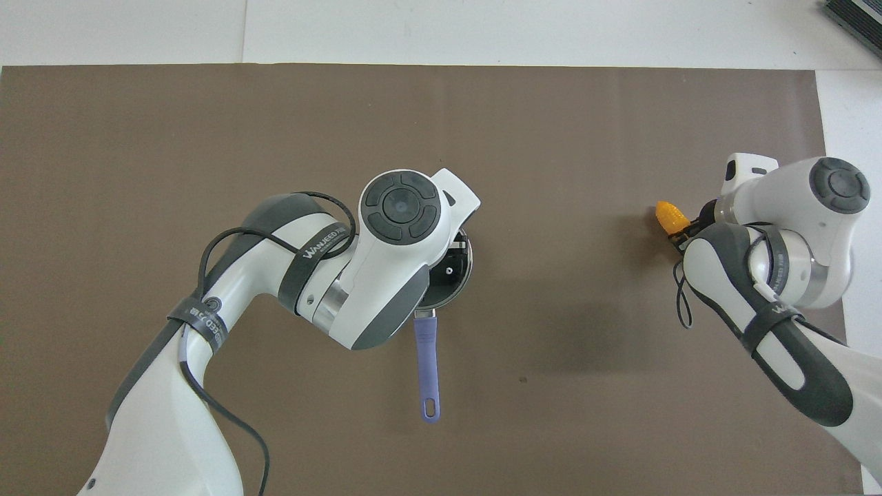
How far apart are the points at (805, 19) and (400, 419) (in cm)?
112.9
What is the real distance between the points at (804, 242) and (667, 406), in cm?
41.9
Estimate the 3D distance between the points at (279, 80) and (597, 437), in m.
0.896
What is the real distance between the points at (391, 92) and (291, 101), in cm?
19.4
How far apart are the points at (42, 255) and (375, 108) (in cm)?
67.1
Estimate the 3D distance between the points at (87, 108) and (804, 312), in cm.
141.5
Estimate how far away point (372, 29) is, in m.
0.941
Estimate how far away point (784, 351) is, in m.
0.462
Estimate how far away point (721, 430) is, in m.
0.847
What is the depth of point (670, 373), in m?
0.853
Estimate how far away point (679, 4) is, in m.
0.965
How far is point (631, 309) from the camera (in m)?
0.863
